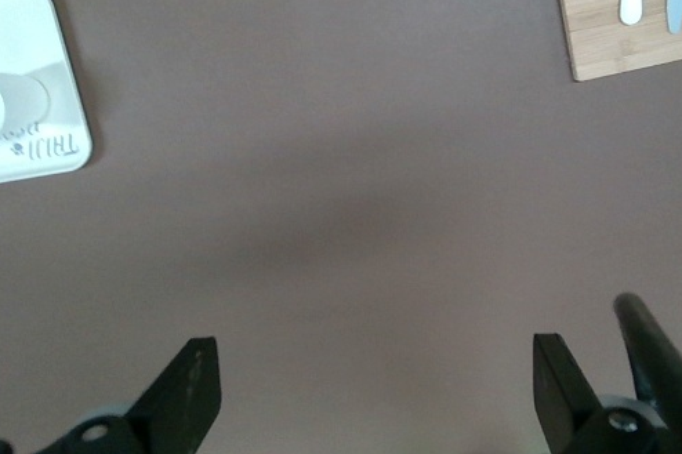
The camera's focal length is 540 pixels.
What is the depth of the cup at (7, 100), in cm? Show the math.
True size ≈ 6.5 cm
Endpoints: (7, 73), (7, 131)
Apparent size = 131 − 73 = 58 px
Depth = focal length × true size ÷ apparent size = 540 × 6.5 ÷ 58 = 60.5 cm
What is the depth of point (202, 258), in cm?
65.3
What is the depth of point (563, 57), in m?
0.59
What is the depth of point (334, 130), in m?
0.62
